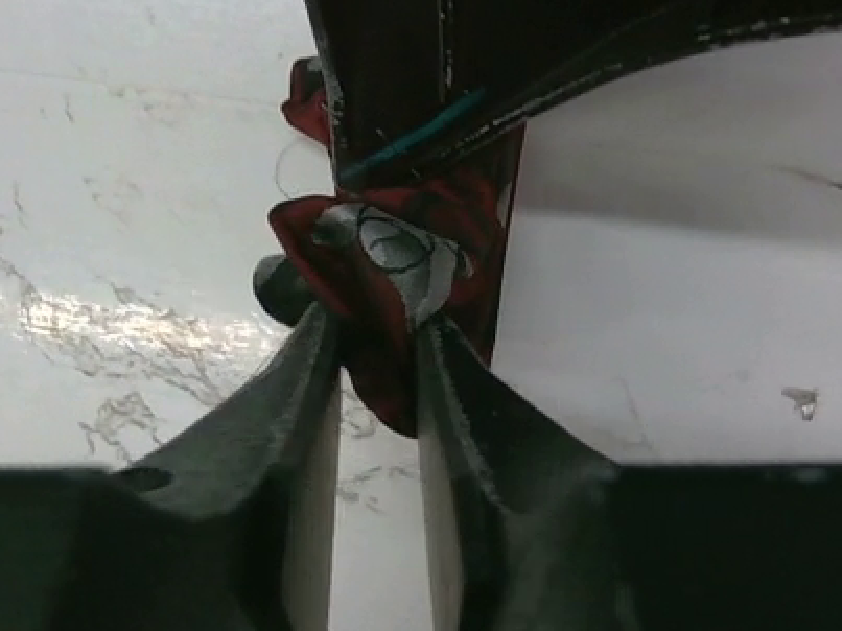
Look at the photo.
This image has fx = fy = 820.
1. Are you pointing at the red fabric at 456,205 closely enough that the miss is under 40 millimetres?
Yes.
2. Give the along-axis distance from the fingertip plane to the red fabric.
About 29 millimetres.
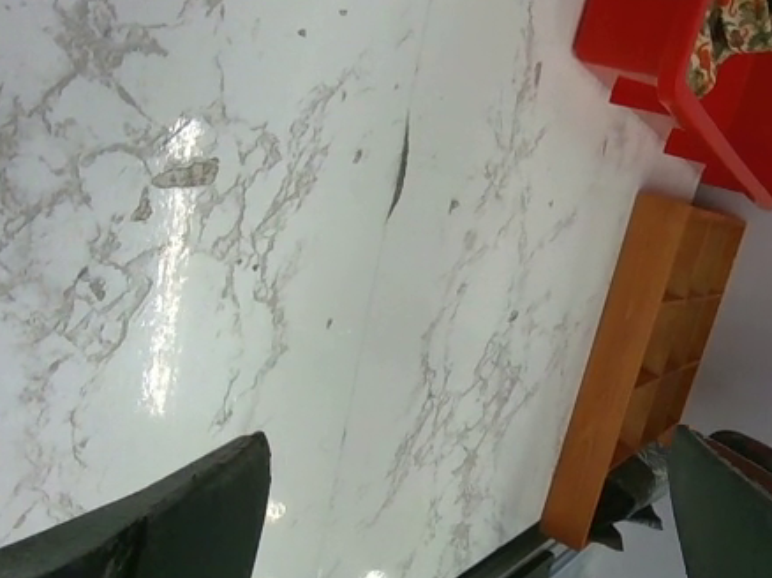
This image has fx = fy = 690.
3. Give the along-axis distance from the fingertip plane to the red tray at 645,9.
About 326 millimetres.
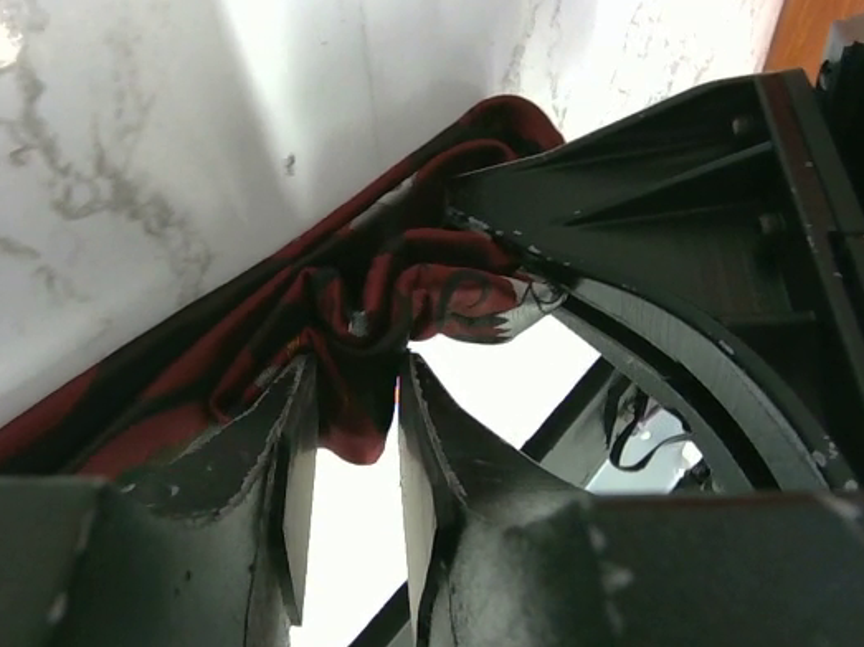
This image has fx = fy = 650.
4. Give the along-axis distance from the fingertip plane to the red fabric at 377,279.
About 18 millimetres.
